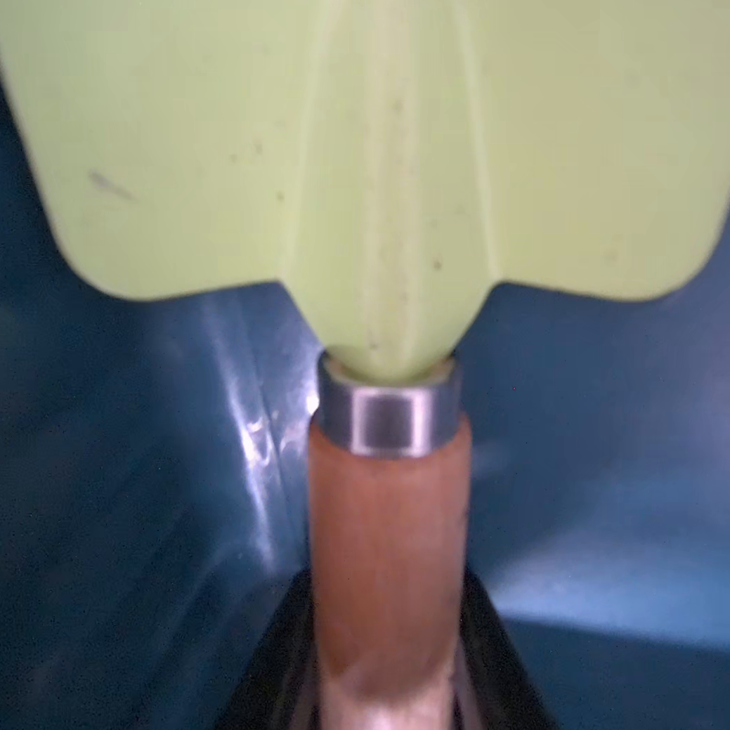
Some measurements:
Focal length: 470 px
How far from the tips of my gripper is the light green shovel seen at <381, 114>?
Approximately 8 cm.
